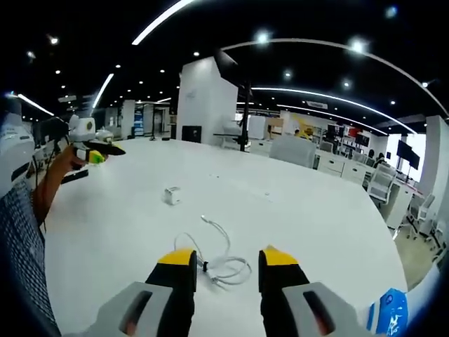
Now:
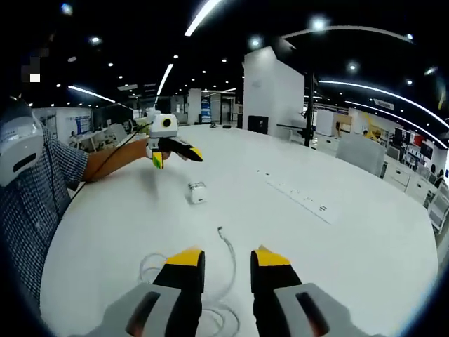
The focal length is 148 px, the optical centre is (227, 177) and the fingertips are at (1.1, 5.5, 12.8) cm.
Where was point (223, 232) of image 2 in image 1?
[207, 217]
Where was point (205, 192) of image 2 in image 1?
[179, 193]
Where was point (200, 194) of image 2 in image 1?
[177, 196]
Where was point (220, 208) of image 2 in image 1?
[195, 204]
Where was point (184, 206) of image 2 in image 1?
[164, 207]
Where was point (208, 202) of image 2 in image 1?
[183, 201]
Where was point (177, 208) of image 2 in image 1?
[161, 209]
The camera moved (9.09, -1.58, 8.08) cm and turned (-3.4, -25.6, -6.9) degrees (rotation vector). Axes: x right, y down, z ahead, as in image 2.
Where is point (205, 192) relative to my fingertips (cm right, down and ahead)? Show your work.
In image 1: (179, 193)
Lens distortion: small
Without the rotation = (179, 193) rotated by (3.4, 25.6, 6.9) degrees = (246, 182)
Parallax in x = 246 - 205 = 41 px
Pixels from centre = 246 - 227 = 19 px
Depth = (focal length * move right - pixels from centre * move ahead) / parallax = (148 * 9.09 - 19 * 8.08) / 41 = (1345.32 - 153.52) / 41 = 1191.8 / 41 = 29.1 cm
Right of the camera = (x - centre x) * depth / focal length = (205 - 227) * 29.1 / 148 = -4.3 cm
Down from the camera = (y - centre y) * depth / focal length = (192 - 177) * 29.1 / 148 = 2.9 cm
From the fingertips = (right, down, depth) - fingertips = (-4.3, 2.9, 29.1) - (1.1, 5.5, 12.8) = (-5.4, -2.6, 16.3) cm
If I closed now, would that point be between the fingertips? no
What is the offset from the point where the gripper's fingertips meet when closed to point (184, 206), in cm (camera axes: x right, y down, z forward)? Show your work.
In image 1: (164, 207)
Lens distortion: small
Without the rotation = (164, 207) rotated by (3.4, 25.6, 6.9) degrees = (231, 193)
Parallax in x = 231 - 184 = 47 px
Pixels from centre = 231 - 227 = 4 px
Depth = (focal length * move right - pixels from centre * move ahead) / parallax = (148 * 9.09 - 4 * 8.08) / 47 = (1345.32 - 32.32) / 47 = 1313 / 47 = 27.9 cm
Right of the camera: about -8.5 cm
Down from the camera: about 5.7 cm
From the fingertips = (right, down, depth) - fingertips = (-8.5, 5.7, 27.9) - (1.1, 5.5, 12.8) = (-9.6, 0.2, 15.1) cm
If I closed now, would that point be between the fingertips? no
